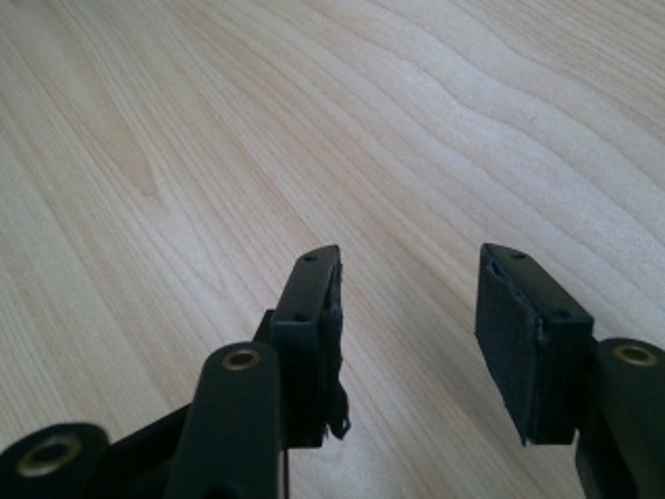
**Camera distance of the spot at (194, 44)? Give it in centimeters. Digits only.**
19.7

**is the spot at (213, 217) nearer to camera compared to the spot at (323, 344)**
no

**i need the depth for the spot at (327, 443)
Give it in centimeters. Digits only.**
13.9

